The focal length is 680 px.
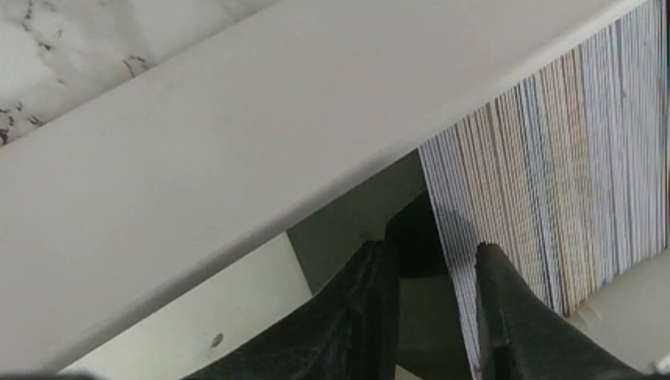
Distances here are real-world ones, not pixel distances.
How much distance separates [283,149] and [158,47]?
6.4 cm

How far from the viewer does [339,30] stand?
0.446 ft

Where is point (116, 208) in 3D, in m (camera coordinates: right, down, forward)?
(-0.035, 0.003, 0.118)

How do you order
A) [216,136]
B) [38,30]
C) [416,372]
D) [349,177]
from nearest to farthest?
[349,177] < [216,136] < [38,30] < [416,372]

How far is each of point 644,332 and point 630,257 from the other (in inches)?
0.77

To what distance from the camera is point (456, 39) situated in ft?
0.375

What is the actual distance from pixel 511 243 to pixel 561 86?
3.7cm

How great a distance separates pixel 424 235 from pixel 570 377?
0.238 ft

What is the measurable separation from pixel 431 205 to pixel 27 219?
0.072 meters

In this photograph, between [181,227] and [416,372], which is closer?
[181,227]

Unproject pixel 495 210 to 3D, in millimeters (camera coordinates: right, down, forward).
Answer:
(35, 4, 143)

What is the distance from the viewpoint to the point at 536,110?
0.135 metres

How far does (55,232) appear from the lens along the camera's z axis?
4.72 inches

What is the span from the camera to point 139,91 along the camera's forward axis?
14.9 cm

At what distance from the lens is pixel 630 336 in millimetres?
162

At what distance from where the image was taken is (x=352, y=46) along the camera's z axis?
0.420 feet

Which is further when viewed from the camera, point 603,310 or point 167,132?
point 603,310

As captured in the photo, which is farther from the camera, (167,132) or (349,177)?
(167,132)

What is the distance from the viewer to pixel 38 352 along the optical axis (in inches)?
3.88

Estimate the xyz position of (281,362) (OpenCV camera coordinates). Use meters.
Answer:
(-0.006, 0.021, 0.085)

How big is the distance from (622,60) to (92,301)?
4.33 inches

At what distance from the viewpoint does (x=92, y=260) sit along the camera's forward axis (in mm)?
109

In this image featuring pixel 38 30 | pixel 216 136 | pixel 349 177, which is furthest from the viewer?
pixel 38 30
